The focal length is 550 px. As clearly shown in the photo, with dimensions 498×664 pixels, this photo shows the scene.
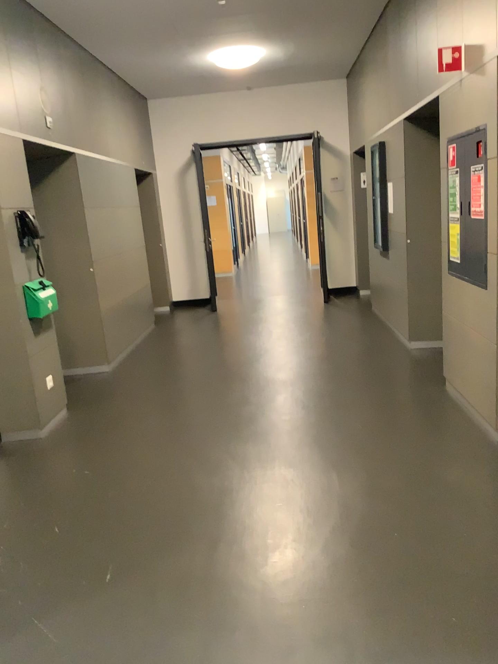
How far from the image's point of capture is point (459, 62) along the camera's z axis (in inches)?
120

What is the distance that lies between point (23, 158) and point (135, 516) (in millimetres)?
2633

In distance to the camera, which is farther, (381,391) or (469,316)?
(381,391)

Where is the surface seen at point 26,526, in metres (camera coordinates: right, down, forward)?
(-1.12, 0.99, 2.76)

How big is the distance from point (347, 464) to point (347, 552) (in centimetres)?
80

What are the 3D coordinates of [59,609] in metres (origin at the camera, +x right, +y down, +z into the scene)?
(-0.74, 1.09, 2.14)

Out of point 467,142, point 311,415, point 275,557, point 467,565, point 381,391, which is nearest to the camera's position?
point 467,565

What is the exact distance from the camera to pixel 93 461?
3.44 m

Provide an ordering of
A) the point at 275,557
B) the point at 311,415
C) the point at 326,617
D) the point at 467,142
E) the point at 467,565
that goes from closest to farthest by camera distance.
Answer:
the point at 326,617, the point at 467,565, the point at 275,557, the point at 467,142, the point at 311,415

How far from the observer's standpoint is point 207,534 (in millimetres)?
2555

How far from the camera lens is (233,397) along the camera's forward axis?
14.3ft

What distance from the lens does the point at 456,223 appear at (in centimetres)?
360

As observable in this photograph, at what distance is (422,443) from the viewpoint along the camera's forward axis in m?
3.25

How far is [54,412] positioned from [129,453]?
99cm

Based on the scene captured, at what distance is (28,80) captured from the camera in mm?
3928

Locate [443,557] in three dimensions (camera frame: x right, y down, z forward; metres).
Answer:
(0.79, 0.93, 2.25)

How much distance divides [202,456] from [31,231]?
202cm

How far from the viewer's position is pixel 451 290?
12.9ft

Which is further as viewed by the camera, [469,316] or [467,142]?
[469,316]

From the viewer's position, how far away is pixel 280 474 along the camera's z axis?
10.0ft

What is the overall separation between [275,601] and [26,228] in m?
3.00

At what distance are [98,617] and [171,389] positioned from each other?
271cm
